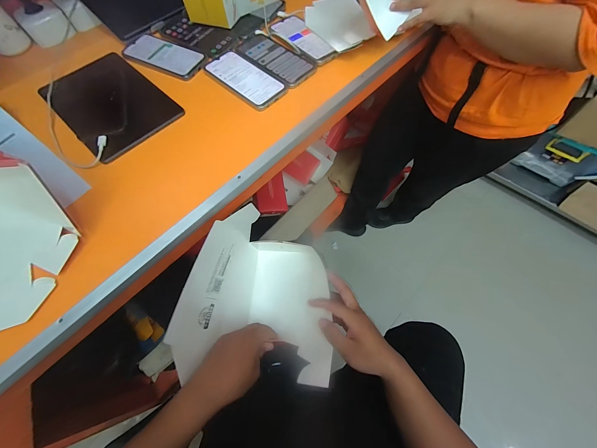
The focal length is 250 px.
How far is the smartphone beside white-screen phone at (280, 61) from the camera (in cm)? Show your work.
Edges: (247, 39), (307, 78)
Actual size across the line of sight ≈ 14.6 cm
Size in the image = √((307 − 247)² + (78 − 39)²) = 72 px
Depth = focal length × actual size ÷ size in the image = 250 × 14.6 ÷ 72 = 50.7 cm
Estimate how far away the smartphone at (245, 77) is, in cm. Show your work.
Edges: (214, 60), (275, 100)
Actual size across the line of sight ≈ 14.2 cm
Size in the image = √((275 − 214)² + (100 − 60)²) = 73 px
Depth = focal length × actual size ÷ size in the image = 250 × 14.2 ÷ 73 = 48.6 cm
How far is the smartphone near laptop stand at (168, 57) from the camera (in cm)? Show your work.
Edges: (128, 45), (197, 70)
Actual size across the line of sight ≈ 15.3 cm
Size in the image = √((197 − 128)² + (70 − 45)²) = 73 px
Depth = focal length × actual size ÷ size in the image = 250 × 15.3 ÷ 73 = 52.4 cm
